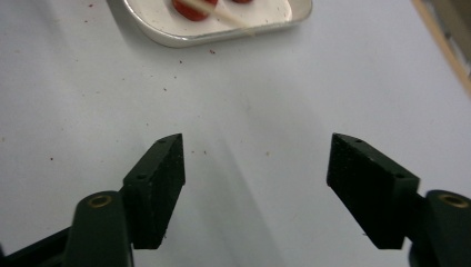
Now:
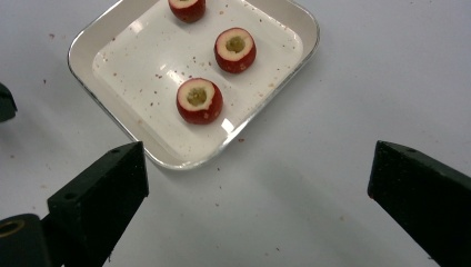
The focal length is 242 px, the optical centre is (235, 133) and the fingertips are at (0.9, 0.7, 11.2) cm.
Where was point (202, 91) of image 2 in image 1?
out of view
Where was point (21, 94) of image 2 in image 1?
out of view
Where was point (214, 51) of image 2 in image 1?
out of view
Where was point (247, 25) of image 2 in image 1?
out of view
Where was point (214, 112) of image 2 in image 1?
[201, 15]
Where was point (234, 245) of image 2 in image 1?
[165, 131]
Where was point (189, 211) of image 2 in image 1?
[133, 80]
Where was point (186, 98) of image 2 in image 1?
out of view
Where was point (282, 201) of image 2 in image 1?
[226, 117]
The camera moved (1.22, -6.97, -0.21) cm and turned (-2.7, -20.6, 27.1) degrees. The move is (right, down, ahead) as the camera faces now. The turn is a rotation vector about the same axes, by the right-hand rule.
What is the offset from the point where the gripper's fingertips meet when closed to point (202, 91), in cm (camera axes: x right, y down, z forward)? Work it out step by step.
In image 1: out of view, so can't triangulate
Estimated depth ≈ 16.1 cm
Right of the camera = (x - centre x) * depth / focal length = (202 - 235) * 16.1 / 242 = -2.2 cm
Down from the camera = (y - centre y) * depth / focal length = (91 - 133) * 16.1 / 242 = -2.8 cm
Offset = (right, down, depth) - fingertips = (-2.2, -2.8, 16.1) - (0.9, 0.7, 11.2) = (-3.1, -3.5, 4.9) cm
Between the fingers? no
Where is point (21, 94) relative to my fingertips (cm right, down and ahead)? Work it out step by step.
In image 1: out of view, so can't triangulate
Estimated depth ≈ 19.9 cm
Right of the camera = (x - centre x) * depth / focal length = (21 - 235) * 19.9 / 242 = -17.6 cm
Down from the camera = (y - centre y) * depth / focal length = (94 - 133) * 19.9 / 242 = -3.2 cm
Offset = (right, down, depth) - fingertips = (-17.6, -3.2, 19.9) - (0.9, 0.7, 11.2) = (-18.5, -3.9, 8.7) cm
Between the fingers? no
